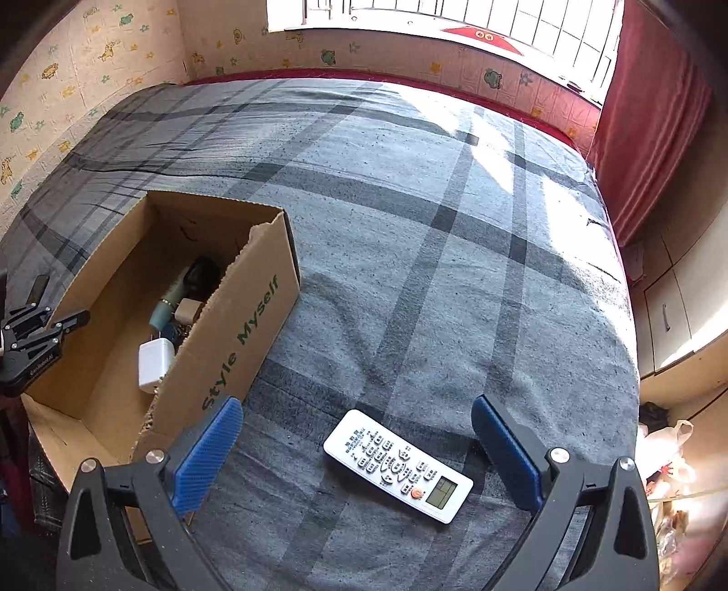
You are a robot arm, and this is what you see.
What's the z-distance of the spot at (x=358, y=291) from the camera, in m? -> Depth: 0.30 m.
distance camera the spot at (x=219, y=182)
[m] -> Approximately 0.41 m.
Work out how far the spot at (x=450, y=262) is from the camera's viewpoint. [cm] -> The depth is 33 cm.
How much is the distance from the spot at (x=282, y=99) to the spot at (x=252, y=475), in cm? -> About 82 cm apart.
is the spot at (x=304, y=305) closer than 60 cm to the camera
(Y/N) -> Y.
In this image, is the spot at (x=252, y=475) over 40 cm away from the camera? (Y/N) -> N.
